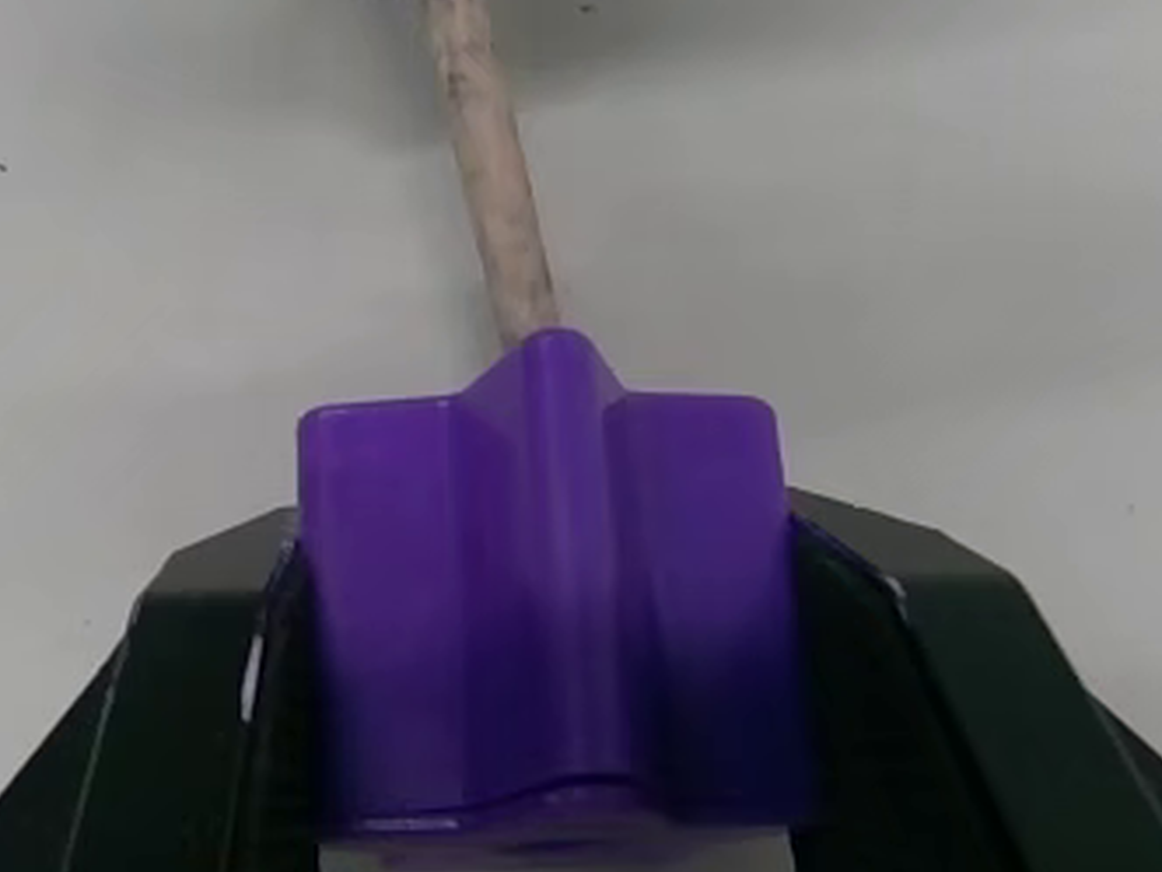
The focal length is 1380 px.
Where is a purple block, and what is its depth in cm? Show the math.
Position in the image: (540, 548)
Endpoints: (315, 614), (789, 577)
Size in pixels = √((789 − 315)² + (614 − 577)²) = 475 px
Physical size ≈ 2.9 cm
Depth = focal length × physical size / size in pixels = 1380 × 2.9 / 475 = 8.4 cm
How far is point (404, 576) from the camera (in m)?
0.084
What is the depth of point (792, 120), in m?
0.123
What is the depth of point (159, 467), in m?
0.111
